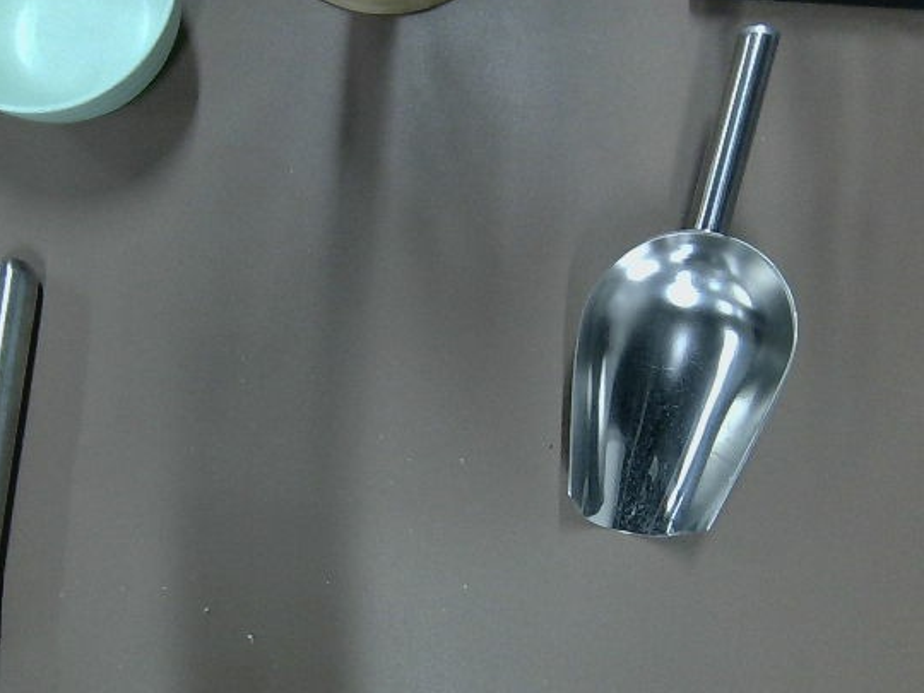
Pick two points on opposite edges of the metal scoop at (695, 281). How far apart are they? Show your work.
Physical size ≈ 8.0 cm
Edges: (631, 252), (796, 327)
Size in the image = √((796 − 631)² + (327 − 252)²) = 181 px
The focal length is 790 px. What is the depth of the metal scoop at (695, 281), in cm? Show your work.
Distance from the camera = focal length × physical size / size in the image = 790 × 8.0 / 181 = 34.9 cm
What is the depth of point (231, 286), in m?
0.414
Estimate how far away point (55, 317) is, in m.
0.419
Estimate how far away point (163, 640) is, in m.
0.408
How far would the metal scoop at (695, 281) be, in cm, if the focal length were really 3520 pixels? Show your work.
Distance from the camera = focal length × physical size / size in the image = 3520 × 8.0 / 181 = 155.6 cm
